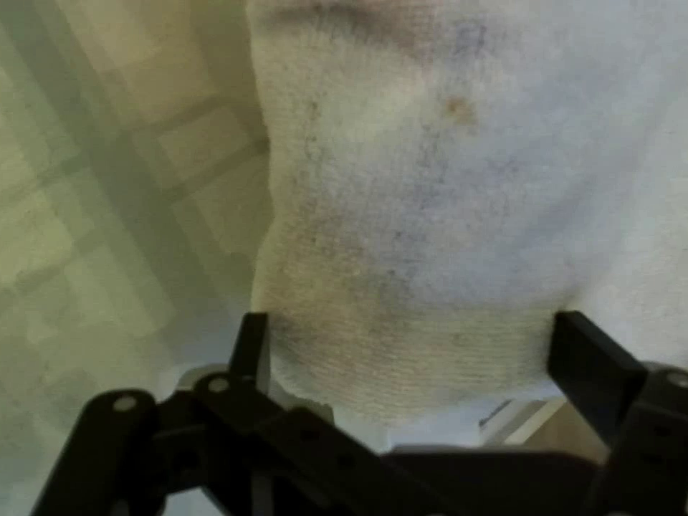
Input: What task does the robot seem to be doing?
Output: Picking up or handling fabric
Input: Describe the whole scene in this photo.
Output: A black two-jaw gripper reaches in from the bottom of the view, with a pale, stained piece of knitted fabric between its jaws. To the left is a greenish surface with a pattern of crossing bands and blocks. The image is somewhat blurry.
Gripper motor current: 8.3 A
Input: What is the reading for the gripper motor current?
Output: 8.3 A
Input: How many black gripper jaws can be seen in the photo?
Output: Two black gripper jaws can be seen.
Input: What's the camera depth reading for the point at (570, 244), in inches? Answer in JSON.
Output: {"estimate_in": 6.2}
